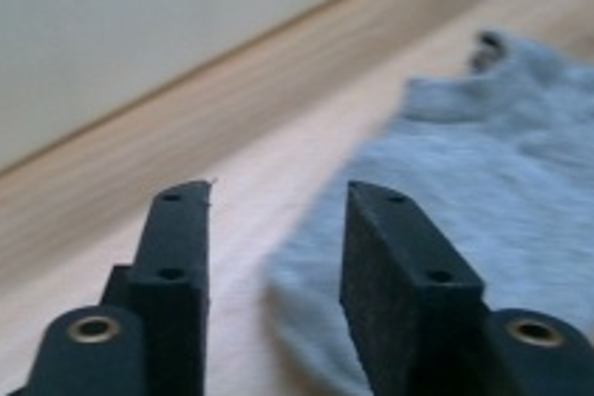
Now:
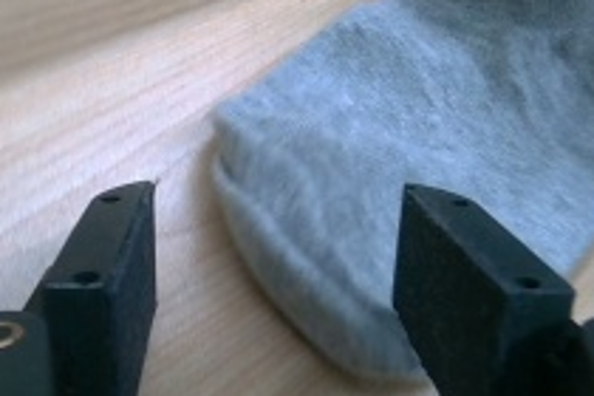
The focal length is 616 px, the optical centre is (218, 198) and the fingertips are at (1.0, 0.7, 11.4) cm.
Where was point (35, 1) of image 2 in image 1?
[153, 150]
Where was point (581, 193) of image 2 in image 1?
out of view
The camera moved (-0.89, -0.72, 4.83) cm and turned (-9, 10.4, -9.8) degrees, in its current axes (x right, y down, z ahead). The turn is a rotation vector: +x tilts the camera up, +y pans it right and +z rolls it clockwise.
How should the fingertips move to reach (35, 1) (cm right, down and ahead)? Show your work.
Same point in image 1: (153, 150)
Lens distortion: small
Corrected for the turn = (153, 150) rotated by (9, -10.4, 9.8) degrees = (52, 26)
Disparity in y = 26 − 1 = 25 px
Pixels from centre = 26 − 198 = -172 px
Depth = (focal length × move down − pixels from centre × move ahead) ÷ disparity = (616 × (-0.72) − (-172) × 4.83) ÷ 25 = (-443.52 − (-830.76)) ÷ 25 = 387.24 ÷ 25 = 15.5 cm
Right of the camera = (x − centre x) × depth ÷ focal length = (35 − 218) × 15.5 ÷ 616 = -4.6 cm
Down from the camera = (y − centre y) × depth ÷ focal length = (1 − 198) × 15.5 ÷ 616 = -5.0 cm
From the fingertips = (right, down, depth) − fingertips = (-4.6, -5.0, 15.5) − (1.0, 0.7, 11.4) = (-5.6, -5.7, 4.1) cm
Between the fingers? no
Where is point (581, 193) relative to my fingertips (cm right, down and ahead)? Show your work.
Same point in image 1: out of view, so can't triangulate
Depth ≈ 14.1 cm
Right of the camera = (x − centre x) × depth ÷ focal length = (581 − 218) × 14.1 ÷ 616 = 8.3 cm
Down from the camera = (y − centre y) × depth ÷ focal length = (193 − 198) × 14.1 ÷ 616 = -0.1 cm
From the fingertips = (right, down, depth) − fingertips = (8.3, -0.1, 14.1) − (1.0, 0.7, 11.4) = (7.3, -0.8, 2.7) cm
Between the fingers? no
